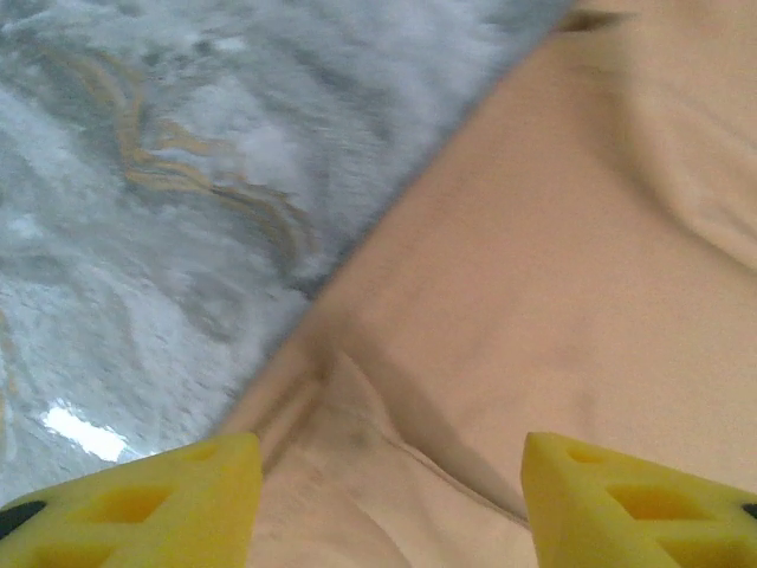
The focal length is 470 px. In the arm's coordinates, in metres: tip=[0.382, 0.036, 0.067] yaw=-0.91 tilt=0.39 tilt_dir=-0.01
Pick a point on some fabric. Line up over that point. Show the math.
Fabric: at (545, 286)
Spot straight below the gripper: (350, 377)
Gap right in the picture ~ 0.064 m
Gap up in the picture ~ 0.025 m
Picture right, in the arm's axes = (cos(yaw), sin(yaw)) = (cos(-0.91), sin(-0.91)) = (0.614, -0.790)
Picture up, in the arm's axes = (-sin(yaw), cos(yaw)) = (0.790, 0.614)
Move = gap right * picture right + gap up * picture up = 0.064 * (0.614, -0.790) + 0.025 * (0.790, 0.614) = (0.059, -0.035) m
New position = tip + move = (0.382, 0.036) + (0.059, -0.035) = (0.441, 0.001) m
Length of the move = sqrt(0.059**2 + (-0.035)**2) = 0.069 m
Lined up to begin with (within 0.02 m)? 0.069 >= 0.02, so no
